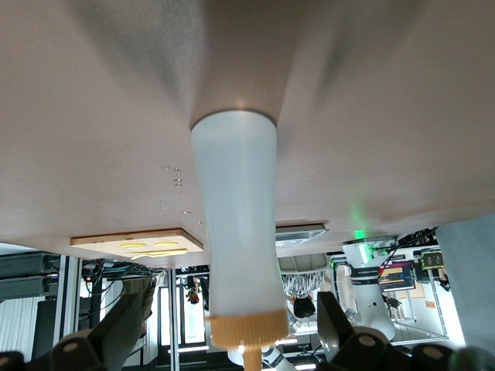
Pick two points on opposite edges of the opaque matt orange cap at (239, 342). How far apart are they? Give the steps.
Physical span ≈ 4.1 cm
Edges: (215, 345), (279, 339)
Apparent span = √((279 − 215)² + (345 − 339)²) = 64 px
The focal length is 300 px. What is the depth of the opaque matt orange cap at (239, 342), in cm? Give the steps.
Distance = focal length × physical span / apparent span = 300 × 4.1 / 64 = 19.2 cm
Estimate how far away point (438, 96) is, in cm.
22.4
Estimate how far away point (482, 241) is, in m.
1.67
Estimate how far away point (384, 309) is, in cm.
119.3
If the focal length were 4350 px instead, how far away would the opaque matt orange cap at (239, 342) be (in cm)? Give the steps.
Distance = focal length × physical span / apparent span = 4350 × 4.1 / 64 = 278.7 cm
